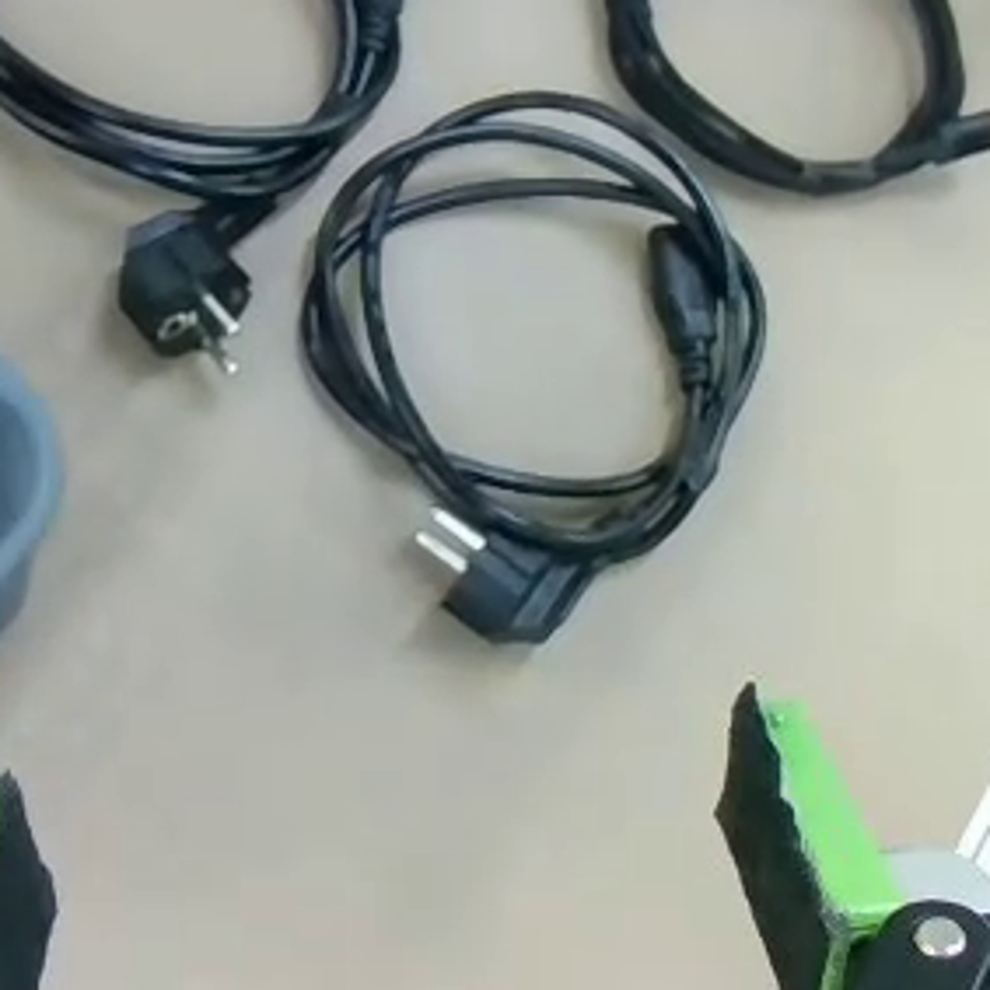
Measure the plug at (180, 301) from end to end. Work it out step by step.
True span: about 4.6 cm
Edge pixels: (171, 355), (197, 214)
Span in the image = sqrt((197 - 171)^2 + (355 - 214)^2) = 143 px
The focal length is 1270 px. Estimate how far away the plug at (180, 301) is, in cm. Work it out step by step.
Distance from the camera = focal length * true span / span in the image = 1270 * 4.6 / 143 = 40.9 cm
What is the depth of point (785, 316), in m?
0.457
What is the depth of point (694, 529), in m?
0.426
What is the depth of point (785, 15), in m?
0.495
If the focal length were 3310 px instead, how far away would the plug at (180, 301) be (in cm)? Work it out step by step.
Distance from the camera = focal length * true span / span in the image = 3310 * 4.6 / 143 = 106.5 cm
